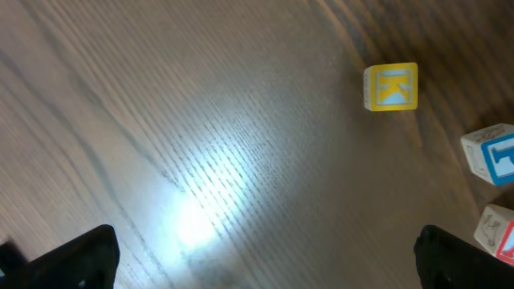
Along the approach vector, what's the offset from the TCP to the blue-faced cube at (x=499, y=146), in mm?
approximately 99 millimeters
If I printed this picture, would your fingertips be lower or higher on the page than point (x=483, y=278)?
higher
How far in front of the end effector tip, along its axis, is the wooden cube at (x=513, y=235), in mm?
approximately 79 millimeters
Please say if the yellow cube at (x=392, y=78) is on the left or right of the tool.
right
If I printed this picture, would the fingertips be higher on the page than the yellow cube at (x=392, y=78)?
no
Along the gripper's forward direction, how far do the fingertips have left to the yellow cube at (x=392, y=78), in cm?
approximately 12.4 centimeters
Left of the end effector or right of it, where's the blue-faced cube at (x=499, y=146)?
right
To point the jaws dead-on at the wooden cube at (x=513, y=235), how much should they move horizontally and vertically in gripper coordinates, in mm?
right 164 millimeters; down 74 millimeters
